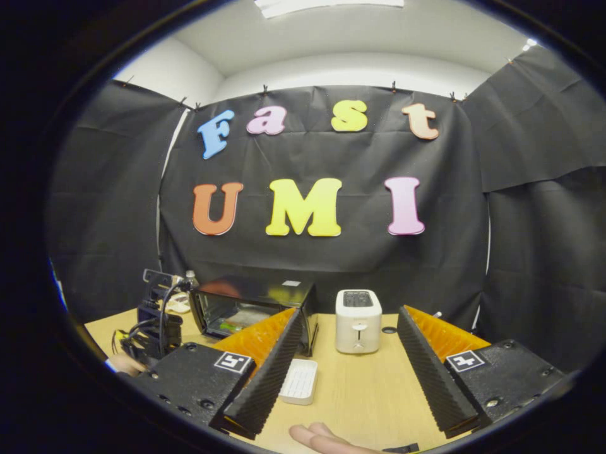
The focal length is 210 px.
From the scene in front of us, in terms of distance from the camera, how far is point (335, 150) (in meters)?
0.92

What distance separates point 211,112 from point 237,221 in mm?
852

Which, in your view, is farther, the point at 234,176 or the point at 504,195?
the point at 234,176

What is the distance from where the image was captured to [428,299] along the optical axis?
0.76 m

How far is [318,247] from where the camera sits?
89.6 centimetres

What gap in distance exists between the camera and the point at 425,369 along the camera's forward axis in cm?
6.2

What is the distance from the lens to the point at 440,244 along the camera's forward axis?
0.77 meters

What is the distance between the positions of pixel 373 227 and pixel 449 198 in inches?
16.57

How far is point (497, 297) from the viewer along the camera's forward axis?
1.782 ft

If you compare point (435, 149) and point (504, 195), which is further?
point (435, 149)

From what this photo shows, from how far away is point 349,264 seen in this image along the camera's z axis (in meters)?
0.85

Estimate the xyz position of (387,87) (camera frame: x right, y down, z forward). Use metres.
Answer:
(0.465, -1.008, 0.890)

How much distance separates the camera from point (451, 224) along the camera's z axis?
758mm

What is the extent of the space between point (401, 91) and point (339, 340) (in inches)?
57.94

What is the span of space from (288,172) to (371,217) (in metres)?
0.47

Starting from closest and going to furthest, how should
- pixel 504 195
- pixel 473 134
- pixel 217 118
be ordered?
1. pixel 504 195
2. pixel 473 134
3. pixel 217 118

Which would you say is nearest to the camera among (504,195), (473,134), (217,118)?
(504,195)

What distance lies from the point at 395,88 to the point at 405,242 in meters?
1.08

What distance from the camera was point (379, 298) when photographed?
0.82 metres

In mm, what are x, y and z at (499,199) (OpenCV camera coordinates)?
(897, -160, 596)

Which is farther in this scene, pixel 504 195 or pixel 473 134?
pixel 473 134

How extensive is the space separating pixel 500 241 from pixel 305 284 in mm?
900

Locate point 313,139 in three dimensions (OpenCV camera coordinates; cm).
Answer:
(3.5, -50.8, 95.0)
